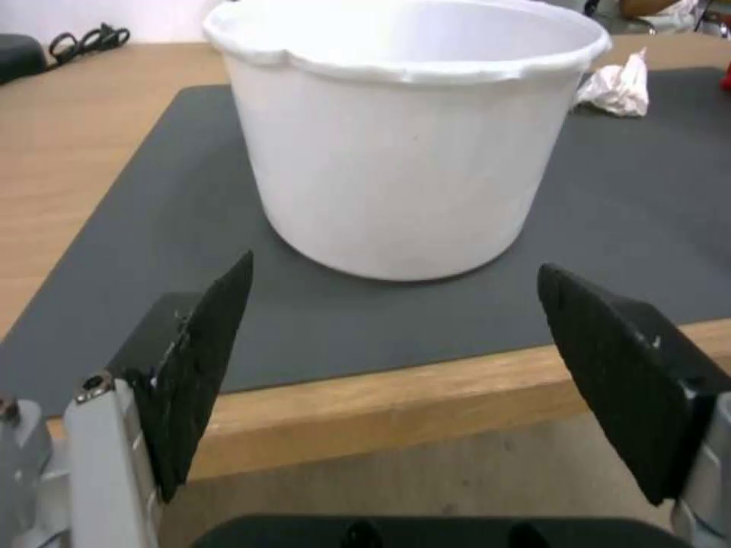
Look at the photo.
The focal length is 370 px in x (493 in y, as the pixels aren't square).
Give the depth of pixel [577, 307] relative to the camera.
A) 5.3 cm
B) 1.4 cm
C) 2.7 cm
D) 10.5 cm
D
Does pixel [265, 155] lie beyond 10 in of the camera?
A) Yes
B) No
B
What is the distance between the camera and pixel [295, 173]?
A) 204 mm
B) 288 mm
A
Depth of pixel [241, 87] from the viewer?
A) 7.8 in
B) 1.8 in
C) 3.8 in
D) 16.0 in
A
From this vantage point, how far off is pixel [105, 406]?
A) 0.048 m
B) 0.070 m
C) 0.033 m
B
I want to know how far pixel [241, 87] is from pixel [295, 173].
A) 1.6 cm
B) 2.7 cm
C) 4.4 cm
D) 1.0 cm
C
